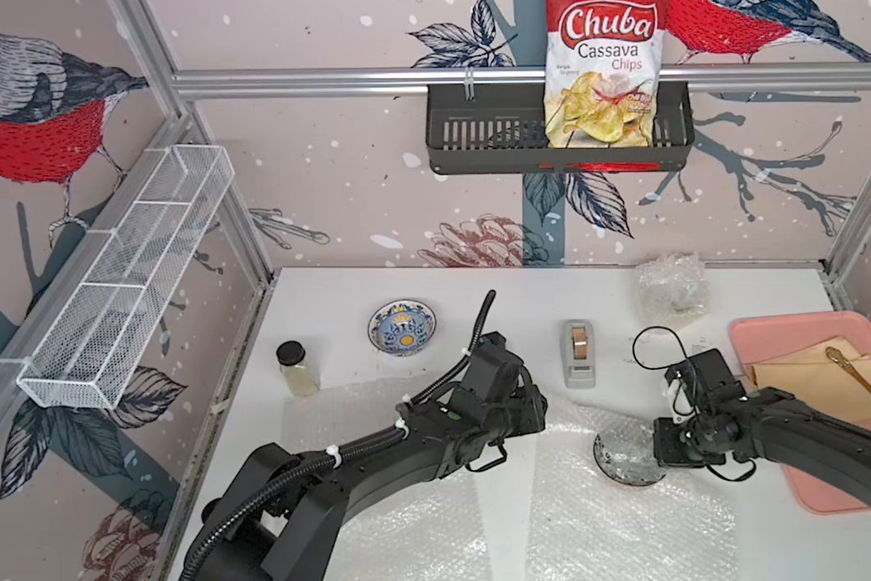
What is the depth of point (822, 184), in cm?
112.0
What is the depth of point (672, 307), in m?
1.074
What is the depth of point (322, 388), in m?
1.060
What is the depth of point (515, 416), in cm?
80.5
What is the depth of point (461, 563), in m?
0.854
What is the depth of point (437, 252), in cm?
124.6
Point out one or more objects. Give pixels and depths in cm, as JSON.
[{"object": "blue yellow patterned bowl", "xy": [399, 327], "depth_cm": 111.8}, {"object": "glass jar black lid", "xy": [303, 381], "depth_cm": 101.3}, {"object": "gold spoon", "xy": [831, 352], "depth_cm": 108.3}]
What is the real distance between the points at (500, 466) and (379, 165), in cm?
61.5
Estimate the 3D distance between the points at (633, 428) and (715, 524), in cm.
17.9
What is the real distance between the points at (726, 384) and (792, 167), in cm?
55.8
